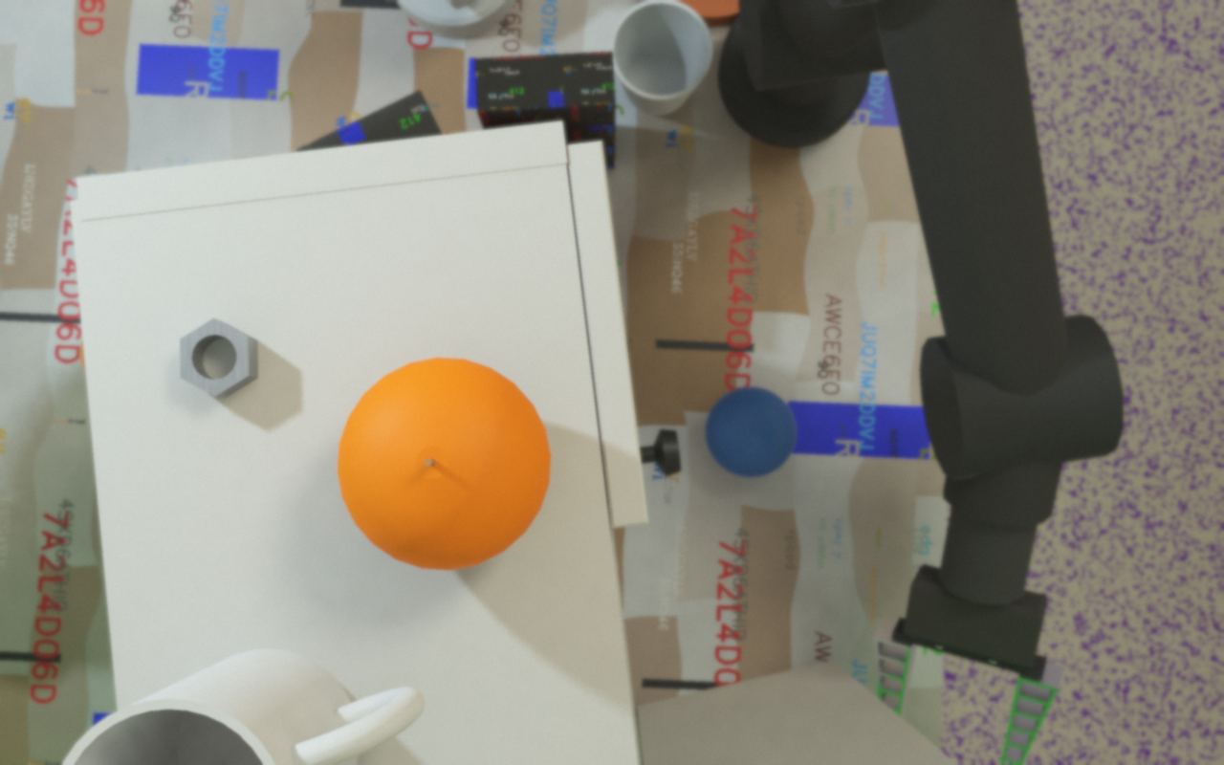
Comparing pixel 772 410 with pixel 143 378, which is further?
pixel 772 410

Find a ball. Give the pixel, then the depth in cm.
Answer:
[751,431], 92.9 cm

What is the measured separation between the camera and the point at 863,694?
0.83 m

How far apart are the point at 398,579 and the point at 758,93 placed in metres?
0.59

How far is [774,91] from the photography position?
3.151 feet

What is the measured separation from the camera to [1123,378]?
75.57 inches

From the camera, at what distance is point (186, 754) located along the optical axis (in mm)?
493

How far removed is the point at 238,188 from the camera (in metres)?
0.51

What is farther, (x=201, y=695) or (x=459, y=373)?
(x=459, y=373)

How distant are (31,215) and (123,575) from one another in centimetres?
60.2

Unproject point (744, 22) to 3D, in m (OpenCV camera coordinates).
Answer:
(0.090, -0.245, 0.896)

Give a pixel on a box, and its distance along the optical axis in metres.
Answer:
(551,95), 0.833 metres

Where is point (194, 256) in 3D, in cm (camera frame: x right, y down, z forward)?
(-16.2, -4.9, 51.0)

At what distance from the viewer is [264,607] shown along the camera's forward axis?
501mm

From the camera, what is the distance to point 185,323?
508mm

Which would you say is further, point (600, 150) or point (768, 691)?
point (768, 691)

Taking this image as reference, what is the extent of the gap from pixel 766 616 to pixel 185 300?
59.1 cm

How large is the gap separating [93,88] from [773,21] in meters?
0.53

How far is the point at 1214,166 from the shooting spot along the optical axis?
194.1cm
